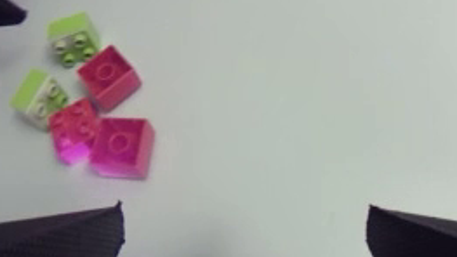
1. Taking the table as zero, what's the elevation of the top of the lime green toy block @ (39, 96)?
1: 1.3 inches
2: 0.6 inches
1: 1.3 inches
